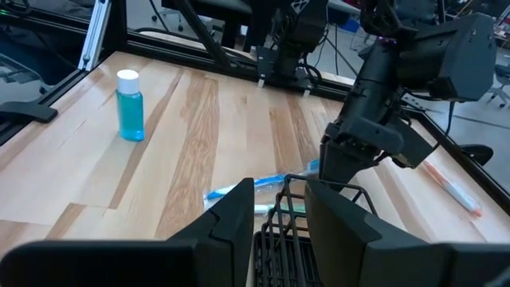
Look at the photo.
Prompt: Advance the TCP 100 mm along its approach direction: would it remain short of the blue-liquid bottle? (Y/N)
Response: Y.

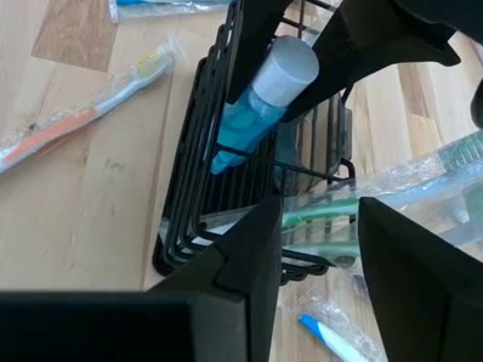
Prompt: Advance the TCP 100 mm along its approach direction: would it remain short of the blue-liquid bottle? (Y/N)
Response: N.

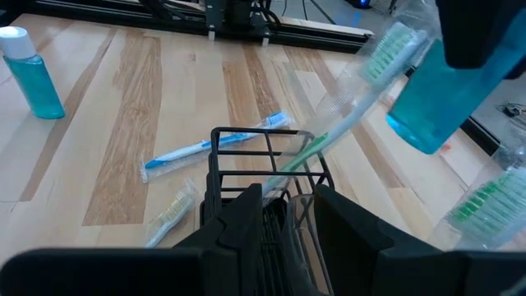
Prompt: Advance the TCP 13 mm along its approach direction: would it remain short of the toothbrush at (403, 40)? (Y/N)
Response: Y.

